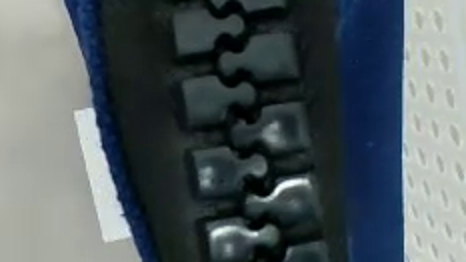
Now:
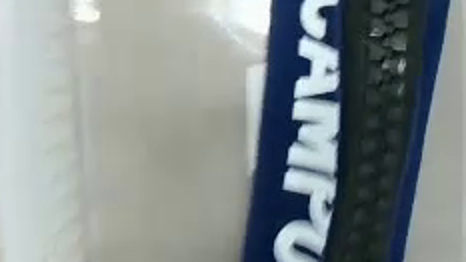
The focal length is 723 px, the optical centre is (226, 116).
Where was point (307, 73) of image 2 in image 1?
hidden
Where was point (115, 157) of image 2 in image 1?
out of view
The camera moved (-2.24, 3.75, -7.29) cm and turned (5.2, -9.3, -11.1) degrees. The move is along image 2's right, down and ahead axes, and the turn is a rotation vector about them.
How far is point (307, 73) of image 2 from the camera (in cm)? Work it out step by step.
In image 1: hidden, so can't triangulate
Depth ~ 30.3 cm
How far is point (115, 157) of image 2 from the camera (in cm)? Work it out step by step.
In image 1: out of view, so can't triangulate
Depth ~ 33.1 cm
